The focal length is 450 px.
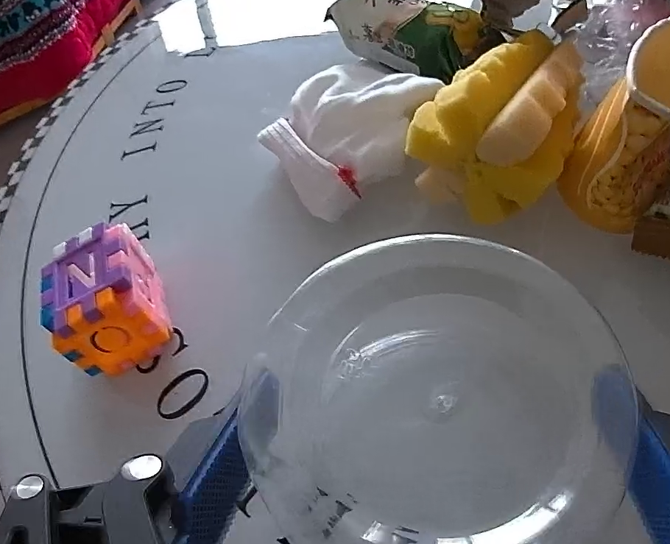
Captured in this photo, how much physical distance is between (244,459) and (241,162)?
0.161 meters

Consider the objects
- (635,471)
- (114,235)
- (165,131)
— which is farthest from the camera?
(165,131)

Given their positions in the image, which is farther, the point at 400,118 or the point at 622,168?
the point at 400,118

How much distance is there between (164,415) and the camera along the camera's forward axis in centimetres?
15.3

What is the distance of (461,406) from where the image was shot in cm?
9.6

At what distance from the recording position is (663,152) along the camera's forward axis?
13.0 centimetres

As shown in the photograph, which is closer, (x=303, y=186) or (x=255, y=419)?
(x=255, y=419)

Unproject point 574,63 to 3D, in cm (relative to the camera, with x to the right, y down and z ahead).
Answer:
(10.5, -9.8, 17.2)

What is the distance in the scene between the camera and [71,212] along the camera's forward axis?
8.81 inches

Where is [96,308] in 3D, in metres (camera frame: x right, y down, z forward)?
(-0.080, 0.012, 0.135)

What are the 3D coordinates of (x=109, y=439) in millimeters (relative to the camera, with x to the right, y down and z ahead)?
(-89, 62, 150)

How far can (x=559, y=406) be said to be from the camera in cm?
8.8

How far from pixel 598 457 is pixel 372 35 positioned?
0.236m

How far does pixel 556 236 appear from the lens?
6.70 inches

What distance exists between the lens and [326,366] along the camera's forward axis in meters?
0.103

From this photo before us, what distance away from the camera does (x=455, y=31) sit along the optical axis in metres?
0.205

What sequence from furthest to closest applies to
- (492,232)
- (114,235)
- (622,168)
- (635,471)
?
(492,232) > (114,235) > (622,168) > (635,471)

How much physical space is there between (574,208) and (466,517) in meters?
0.136

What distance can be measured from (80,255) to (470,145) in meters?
0.145

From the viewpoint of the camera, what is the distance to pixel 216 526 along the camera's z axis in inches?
3.07

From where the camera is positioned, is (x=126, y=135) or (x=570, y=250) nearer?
(x=570, y=250)

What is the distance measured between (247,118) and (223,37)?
0.122m

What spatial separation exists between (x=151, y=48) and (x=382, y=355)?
1.139 feet
